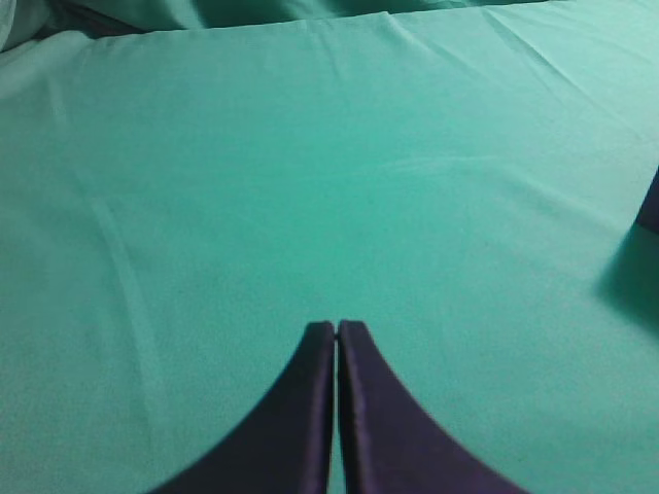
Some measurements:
**Need depth of pixel x=556, y=30 from the camera. Answer in inches. Roughly is fine.**
22 inches

**How much is the distance from pixel x=369, y=368 to pixel x=406, y=184, in inches? Roughly is fine.**
11 inches

**Compute the depth of pixel x=175, y=66 in camera coordinates. Answer in inches. Roughly is fine.**
20 inches

**What is the distance between pixel x=556, y=30 and pixel x=175, y=66, measured point to point, in inches? Roughly is fine.**
16 inches

**Looking at this photo, what's the depth of pixel x=406, y=184, in inches? Roughly is fine.**
15 inches

**Please tell me the depth of pixel x=266, y=438 as seen from the camera. Answer in inches. Roughly is fine.**
3 inches

**Roughly how far is pixel x=155, y=166 from pixel x=266, y=438 in the actual scene, in inches? Roughly is fine.**
14 inches

**please estimate depth for pixel x=369, y=368
Answer in inches. Roughly is fine.**
4 inches

